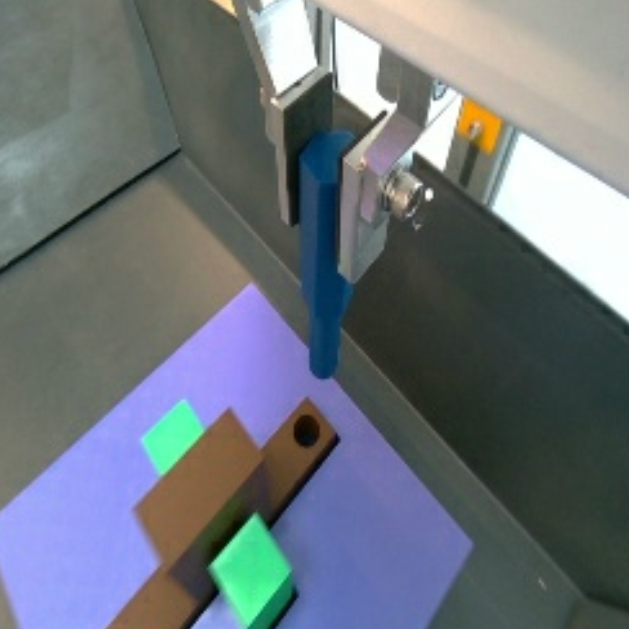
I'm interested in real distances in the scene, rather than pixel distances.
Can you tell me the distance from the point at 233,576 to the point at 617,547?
0.257 m

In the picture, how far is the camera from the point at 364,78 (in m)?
0.477

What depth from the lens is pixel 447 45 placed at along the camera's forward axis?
69 millimetres

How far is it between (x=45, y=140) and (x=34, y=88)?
42 millimetres

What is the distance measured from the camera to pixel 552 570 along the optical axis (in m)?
0.309

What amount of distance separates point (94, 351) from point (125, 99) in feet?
0.802

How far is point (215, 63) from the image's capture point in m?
0.407

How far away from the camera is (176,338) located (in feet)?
1.287

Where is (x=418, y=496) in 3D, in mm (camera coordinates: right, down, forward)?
(72, 94, 277)

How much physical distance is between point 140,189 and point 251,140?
0.559ft

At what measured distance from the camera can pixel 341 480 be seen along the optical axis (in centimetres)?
28.0

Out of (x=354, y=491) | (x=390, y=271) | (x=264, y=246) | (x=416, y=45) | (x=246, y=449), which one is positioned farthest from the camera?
(x=264, y=246)

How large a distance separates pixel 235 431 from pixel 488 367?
0.197 m

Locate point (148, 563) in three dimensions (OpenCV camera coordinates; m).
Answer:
(-0.106, 0.119, 0.253)

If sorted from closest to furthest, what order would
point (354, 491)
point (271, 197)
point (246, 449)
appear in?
point (246, 449) < point (354, 491) < point (271, 197)

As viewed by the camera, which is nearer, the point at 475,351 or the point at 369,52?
the point at 475,351

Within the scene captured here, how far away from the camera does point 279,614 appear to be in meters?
0.247

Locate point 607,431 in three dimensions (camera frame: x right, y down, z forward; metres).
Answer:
(0.187, 0.056, 0.258)

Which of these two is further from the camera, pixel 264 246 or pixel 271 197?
pixel 264 246

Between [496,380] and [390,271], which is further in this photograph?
[390,271]

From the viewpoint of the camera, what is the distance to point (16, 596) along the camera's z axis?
242 mm

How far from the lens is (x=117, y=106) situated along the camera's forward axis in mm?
477

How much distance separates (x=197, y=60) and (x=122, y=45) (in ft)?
0.405
